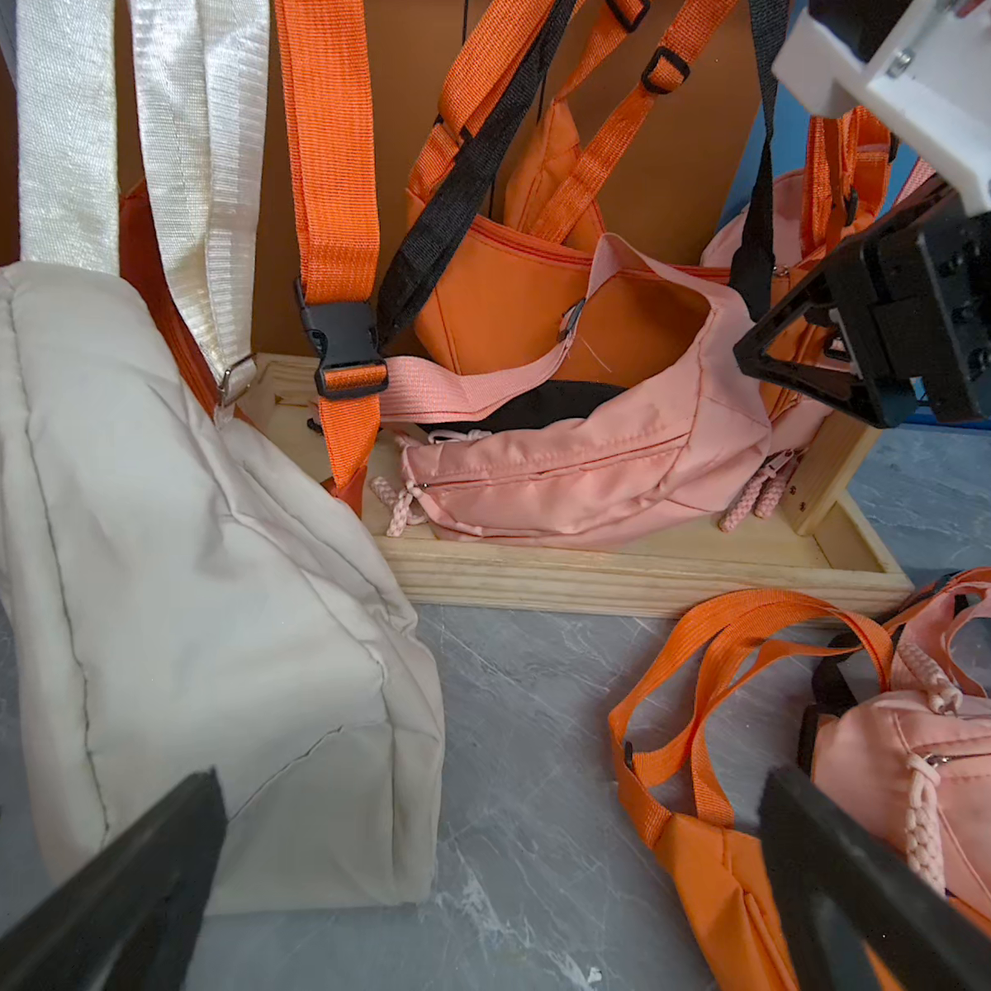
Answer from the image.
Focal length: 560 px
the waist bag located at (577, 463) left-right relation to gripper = right
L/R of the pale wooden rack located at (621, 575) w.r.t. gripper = right
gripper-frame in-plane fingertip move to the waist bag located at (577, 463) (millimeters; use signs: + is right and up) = (51, -57)
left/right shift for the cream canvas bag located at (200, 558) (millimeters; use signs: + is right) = -94
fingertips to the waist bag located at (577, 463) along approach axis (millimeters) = 254
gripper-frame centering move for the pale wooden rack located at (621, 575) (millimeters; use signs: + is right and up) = (94, -154)
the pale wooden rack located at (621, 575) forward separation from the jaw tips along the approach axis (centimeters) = 27.9
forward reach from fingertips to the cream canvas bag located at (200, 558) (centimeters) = 8.5
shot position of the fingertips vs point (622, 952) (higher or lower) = higher
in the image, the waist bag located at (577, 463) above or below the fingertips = above
